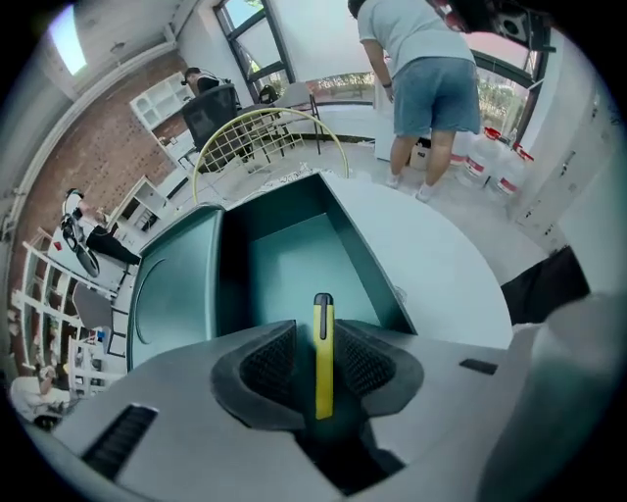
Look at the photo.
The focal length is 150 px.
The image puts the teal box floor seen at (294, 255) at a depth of 14 centimeters.
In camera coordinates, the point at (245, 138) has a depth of 115 centimeters.
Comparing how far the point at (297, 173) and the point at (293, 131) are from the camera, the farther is the point at (293, 131).
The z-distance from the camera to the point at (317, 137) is 142 centimeters.
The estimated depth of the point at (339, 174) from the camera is 128 centimeters.
